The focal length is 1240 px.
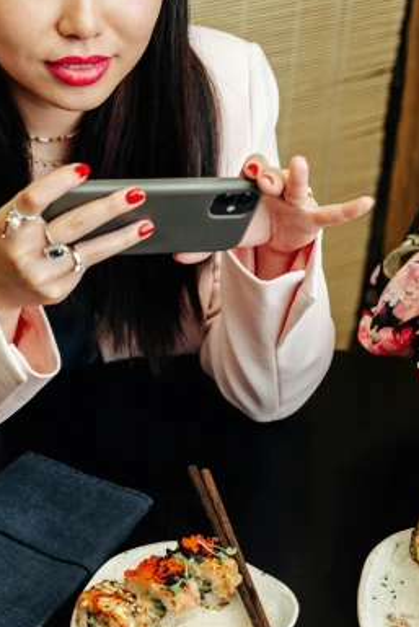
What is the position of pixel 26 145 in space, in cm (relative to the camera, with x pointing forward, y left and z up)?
(195, 29, 26)

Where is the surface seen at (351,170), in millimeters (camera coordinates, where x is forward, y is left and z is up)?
(3125, -355, 359)

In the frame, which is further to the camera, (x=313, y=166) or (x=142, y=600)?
(x=313, y=166)

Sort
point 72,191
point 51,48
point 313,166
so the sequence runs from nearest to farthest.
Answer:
point 72,191 → point 51,48 → point 313,166

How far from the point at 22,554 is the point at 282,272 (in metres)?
0.57

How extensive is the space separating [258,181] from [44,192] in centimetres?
31

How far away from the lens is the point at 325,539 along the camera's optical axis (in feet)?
5.28

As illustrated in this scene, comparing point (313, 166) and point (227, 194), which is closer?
point (227, 194)

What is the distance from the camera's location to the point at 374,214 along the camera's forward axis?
3.24 metres

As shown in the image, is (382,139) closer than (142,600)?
No

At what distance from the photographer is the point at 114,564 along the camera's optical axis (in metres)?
1.53

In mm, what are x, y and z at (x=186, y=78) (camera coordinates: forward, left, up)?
(1973, 36, 372)

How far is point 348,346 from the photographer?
3.35m

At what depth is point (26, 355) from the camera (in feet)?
5.42

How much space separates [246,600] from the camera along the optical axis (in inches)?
56.4

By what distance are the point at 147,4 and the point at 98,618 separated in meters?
0.85

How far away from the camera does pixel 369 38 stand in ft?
9.84

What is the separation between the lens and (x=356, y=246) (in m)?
3.25

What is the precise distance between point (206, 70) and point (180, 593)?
95cm

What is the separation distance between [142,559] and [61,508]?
0.52ft

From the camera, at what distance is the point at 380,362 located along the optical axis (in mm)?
2047

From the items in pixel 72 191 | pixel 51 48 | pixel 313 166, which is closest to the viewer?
pixel 72 191

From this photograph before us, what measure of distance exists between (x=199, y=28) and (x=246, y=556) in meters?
1.01
